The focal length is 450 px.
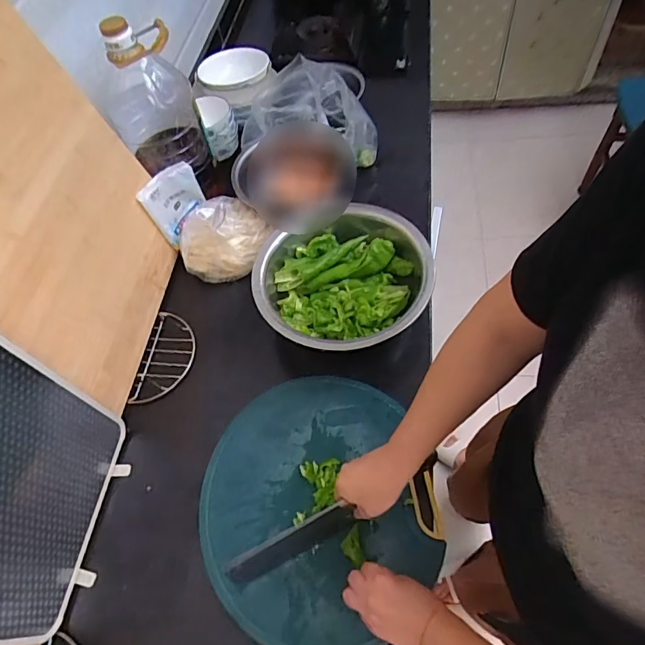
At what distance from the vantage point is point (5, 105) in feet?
1.899

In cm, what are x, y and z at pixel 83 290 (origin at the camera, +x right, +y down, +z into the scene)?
(-35.7, -4.8, 67.4)

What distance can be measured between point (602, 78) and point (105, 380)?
2.350 m

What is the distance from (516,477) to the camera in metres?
0.471

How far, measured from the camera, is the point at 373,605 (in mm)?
483

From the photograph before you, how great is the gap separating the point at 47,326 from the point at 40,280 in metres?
0.062

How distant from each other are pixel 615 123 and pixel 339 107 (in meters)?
1.215

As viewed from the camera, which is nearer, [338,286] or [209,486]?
[209,486]

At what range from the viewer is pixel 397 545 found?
22.88 inches

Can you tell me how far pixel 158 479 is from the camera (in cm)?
67.7

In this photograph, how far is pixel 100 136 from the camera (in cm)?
71.3

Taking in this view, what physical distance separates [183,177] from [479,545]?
1.128 m

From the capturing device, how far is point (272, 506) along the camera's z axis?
2.069 ft

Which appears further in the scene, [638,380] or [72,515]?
[72,515]

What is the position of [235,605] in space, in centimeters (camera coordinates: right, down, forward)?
(-10.6, 34.7, 55.1)

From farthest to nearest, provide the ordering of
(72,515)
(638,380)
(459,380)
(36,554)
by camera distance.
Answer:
1. (72,515)
2. (36,554)
3. (459,380)
4. (638,380)

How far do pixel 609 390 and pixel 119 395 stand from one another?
656mm

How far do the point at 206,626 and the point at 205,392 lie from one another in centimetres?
32.3

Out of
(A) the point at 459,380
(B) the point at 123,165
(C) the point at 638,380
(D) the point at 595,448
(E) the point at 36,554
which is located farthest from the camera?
(B) the point at 123,165

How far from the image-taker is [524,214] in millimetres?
1737

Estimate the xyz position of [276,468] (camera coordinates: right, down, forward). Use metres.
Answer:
(-0.066, 0.213, 0.654)

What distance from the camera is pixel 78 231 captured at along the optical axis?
674 millimetres

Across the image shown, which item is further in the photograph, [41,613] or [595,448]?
[41,613]
